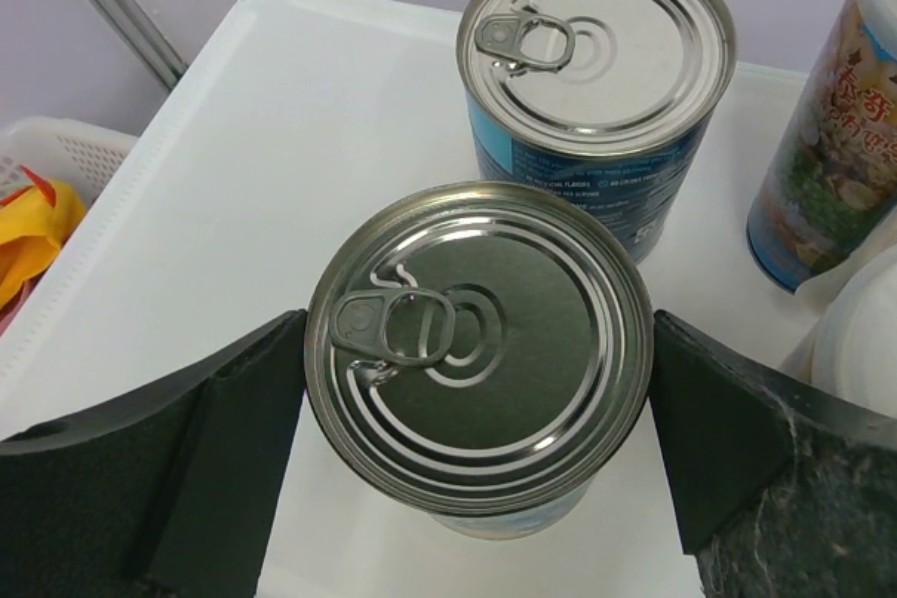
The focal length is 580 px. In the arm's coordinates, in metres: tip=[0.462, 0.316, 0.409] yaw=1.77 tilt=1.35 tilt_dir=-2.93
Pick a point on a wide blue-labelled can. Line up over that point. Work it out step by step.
Wide blue-labelled can: pixel (478, 346)
Where the gripper would land: (477, 321)
Gap right in the picture ~ 0.000 m
Gap up in the picture ~ -0.008 m
Picture right, in the arm's axes = (cos(yaw), sin(yaw)) = (cos(1.77), sin(1.77)) = (-0.198, 0.980)
Picture up, in the arm's axes = (-sin(yaw), cos(yaw)) = (-0.980, -0.198)
Move = gap right * picture right + gap up * picture up = 0.000 * (-0.198, 0.980) + (-0.008) * (-0.980, -0.198) = (0.008, 0.002) m
New position = tip + move = (0.462, 0.316) + (0.008, 0.002) = (0.470, 0.318) m
Distance to move = sqrt(0.008**2 + 0.002**2) = 0.008 m
Lined up before the move (within 0.02 m)? 0.008 < 0.02, so yes
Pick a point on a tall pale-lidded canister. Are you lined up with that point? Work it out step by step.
Tall pale-lidded canister: pixel (845, 140)
Where the gripper would land: (477, 321)
Gap right in the picture ~ 0.109 m
Gap up in the picture ~ 0.055 m
Picture right, in the arm's axes = (cos(yaw), sin(yaw)) = (cos(1.77), sin(1.77)) = (-0.198, 0.980)
Picture up, in the arm's axes = (-sin(yaw), cos(yaw)) = (-0.980, -0.198)
Move = gap right * picture right + gap up * picture up = 0.109 * (-0.198, 0.980) + 0.055 * (-0.980, -0.198) = (-0.075, 0.096) m
New position = tip + move = (0.462, 0.316) + (-0.075, 0.096) = (0.387, 0.412) m
Distance to move = sqrt((-0.075)**2 + 0.096**2) = 0.122 m
Lined up (within 0.02 m)? 0.122 >= 0.02, so no
